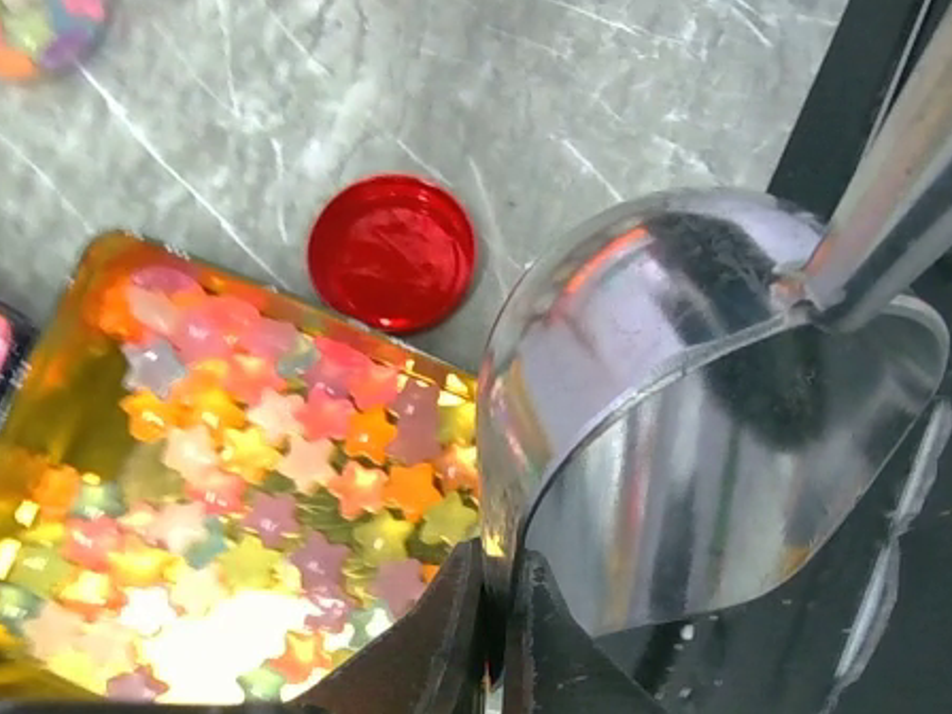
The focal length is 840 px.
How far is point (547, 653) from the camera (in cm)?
9.5
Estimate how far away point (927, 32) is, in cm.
36.6
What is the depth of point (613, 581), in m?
0.15
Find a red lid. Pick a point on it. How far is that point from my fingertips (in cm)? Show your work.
Where the fingertips would meet: pixel (505, 567), depth ≈ 14.9 cm
Red lid: pixel (394, 241), depth ≈ 33.4 cm
Forward = object depth − fingertip depth = 33.4 − 14.9 = 18.5 cm
Right of the fingertips ≈ -5.2 cm
Down from the fingertips ≈ -10.9 cm
Distance = √(forward² + right² + down²) = √(18.5² + (-5.2)² + (-10.9)²) = 22.1 cm
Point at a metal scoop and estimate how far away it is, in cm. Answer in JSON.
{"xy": [695, 468], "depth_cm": 14.6}
